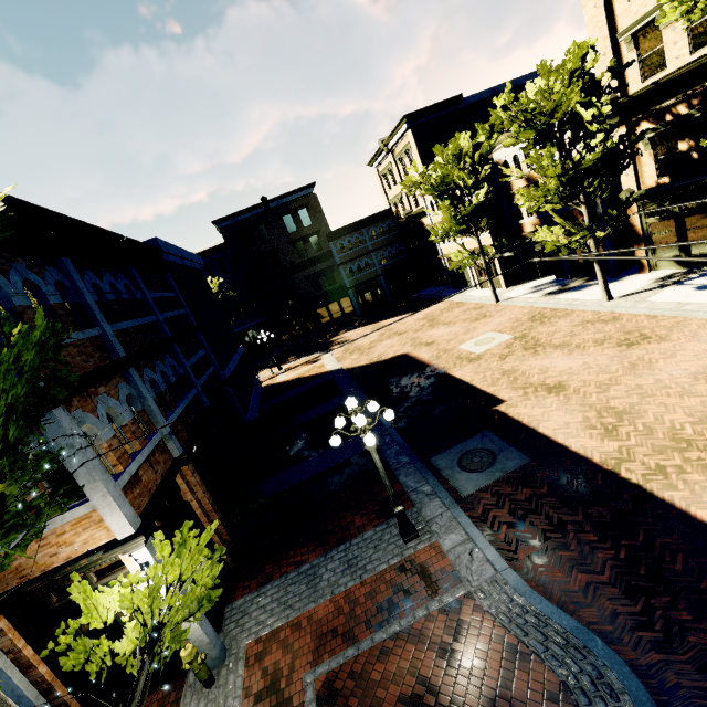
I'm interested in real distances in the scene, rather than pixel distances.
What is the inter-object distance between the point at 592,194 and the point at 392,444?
14537 mm

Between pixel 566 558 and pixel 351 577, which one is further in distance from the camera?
pixel 351 577

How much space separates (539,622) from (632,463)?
4322 mm

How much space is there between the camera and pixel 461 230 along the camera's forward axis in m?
21.6

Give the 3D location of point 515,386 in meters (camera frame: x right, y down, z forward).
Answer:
(5.89, 1.19, 12.87)

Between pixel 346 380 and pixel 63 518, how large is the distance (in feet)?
50.2

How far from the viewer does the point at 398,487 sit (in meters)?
9.98

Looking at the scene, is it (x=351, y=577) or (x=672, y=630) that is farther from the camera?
(x=351, y=577)

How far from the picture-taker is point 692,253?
1584cm

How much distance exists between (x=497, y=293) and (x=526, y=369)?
13413 millimetres

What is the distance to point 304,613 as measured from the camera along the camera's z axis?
742cm

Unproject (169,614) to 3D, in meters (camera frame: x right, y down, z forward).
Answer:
(-2.35, 3.33, 4.51)

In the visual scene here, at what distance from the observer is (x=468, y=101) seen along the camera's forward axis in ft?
98.9

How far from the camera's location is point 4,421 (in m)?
3.54

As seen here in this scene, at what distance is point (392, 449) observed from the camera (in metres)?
11.9

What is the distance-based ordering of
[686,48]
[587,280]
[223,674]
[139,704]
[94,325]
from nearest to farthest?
[139,704] < [223,674] < [94,325] < [686,48] < [587,280]

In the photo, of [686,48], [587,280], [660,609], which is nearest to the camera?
[660,609]

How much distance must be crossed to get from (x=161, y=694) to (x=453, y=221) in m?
22.3

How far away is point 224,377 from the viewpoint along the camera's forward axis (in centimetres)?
1778

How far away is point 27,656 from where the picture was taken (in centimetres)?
635

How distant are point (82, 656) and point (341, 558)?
204 inches

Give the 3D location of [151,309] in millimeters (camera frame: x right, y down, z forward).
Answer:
(-6795, -1471, 11914)

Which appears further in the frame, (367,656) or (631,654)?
(367,656)
